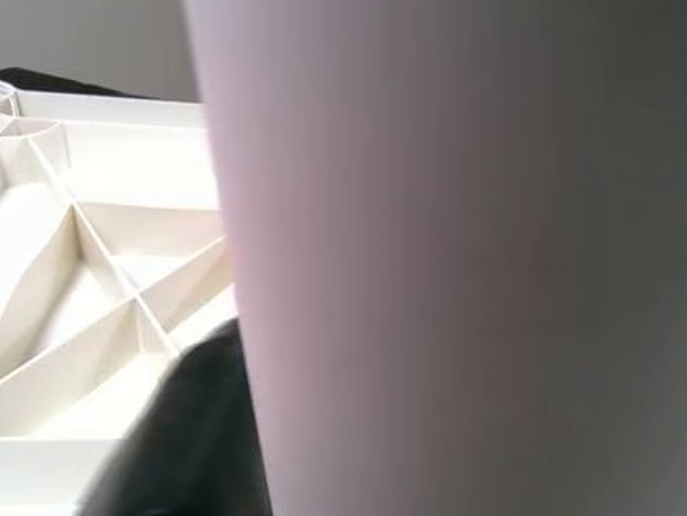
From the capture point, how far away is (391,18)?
0.126 feet

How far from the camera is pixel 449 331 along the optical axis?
0.151 ft

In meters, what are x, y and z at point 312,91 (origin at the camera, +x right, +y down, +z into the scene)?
(-0.002, -0.011, 0.043)

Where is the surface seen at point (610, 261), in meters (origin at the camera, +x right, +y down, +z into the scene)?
(0.018, 0.000, 0.042)

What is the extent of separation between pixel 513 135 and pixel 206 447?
1.69 inches

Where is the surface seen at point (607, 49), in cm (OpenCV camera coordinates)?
(1.6, -1.2, 3.7)

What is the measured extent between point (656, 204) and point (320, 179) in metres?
0.022

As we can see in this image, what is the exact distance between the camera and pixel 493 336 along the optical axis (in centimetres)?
4.6

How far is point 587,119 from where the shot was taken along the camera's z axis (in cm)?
3.8

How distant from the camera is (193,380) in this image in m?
0.070

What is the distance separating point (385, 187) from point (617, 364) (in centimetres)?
2.2

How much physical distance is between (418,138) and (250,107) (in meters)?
0.013

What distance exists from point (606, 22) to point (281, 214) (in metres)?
0.025

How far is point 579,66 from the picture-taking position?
0.037 meters

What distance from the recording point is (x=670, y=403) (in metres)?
0.049

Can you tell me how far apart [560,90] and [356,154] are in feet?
0.045

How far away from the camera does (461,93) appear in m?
0.039

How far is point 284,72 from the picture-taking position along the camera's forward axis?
4.3 centimetres
